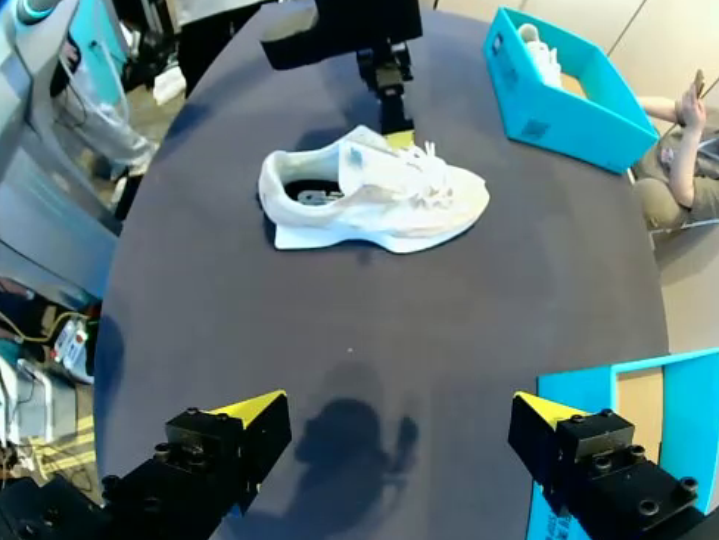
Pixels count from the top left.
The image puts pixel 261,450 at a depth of 9 cm.
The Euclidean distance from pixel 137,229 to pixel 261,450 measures 48 cm.
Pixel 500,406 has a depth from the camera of 33 cm.
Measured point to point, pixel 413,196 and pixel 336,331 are 18 cm apart.
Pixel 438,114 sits 49 cm from the camera.
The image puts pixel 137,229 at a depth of 41 cm.
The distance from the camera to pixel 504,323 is 37 cm.
